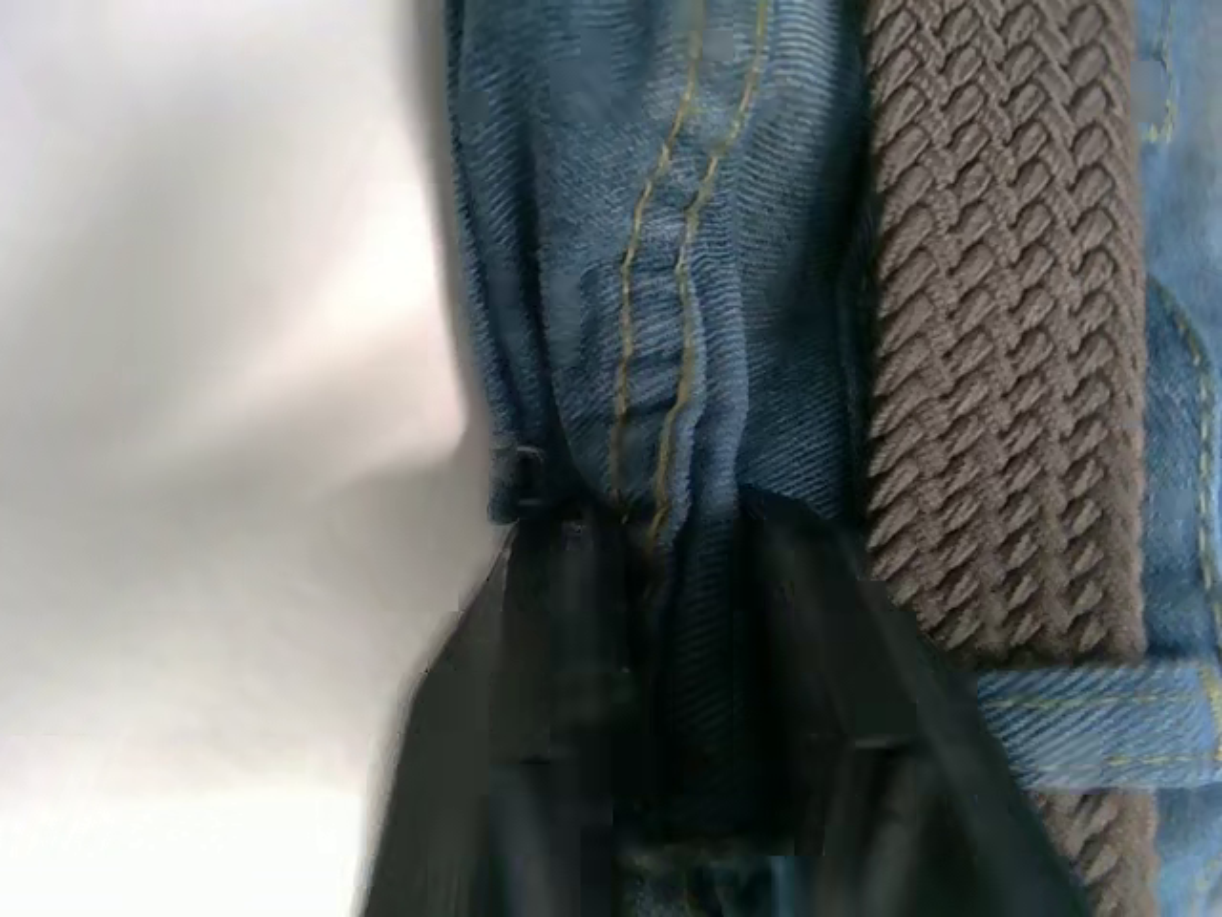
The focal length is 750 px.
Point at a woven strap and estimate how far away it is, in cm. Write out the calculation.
Pixel: (1012, 335)
Edges: (879, 333), (1142, 331)
Apparent size = sqrt((1142 - 879)**2 + (333 - 331)**2) = 263 px
Physical size ~ 2.8 cm
Distance = focal length * physical size / apparent size = 750 * 2.8 / 263 = 8.0 cm
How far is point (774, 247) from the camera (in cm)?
9.2
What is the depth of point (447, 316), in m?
0.10
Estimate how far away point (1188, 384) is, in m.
0.09
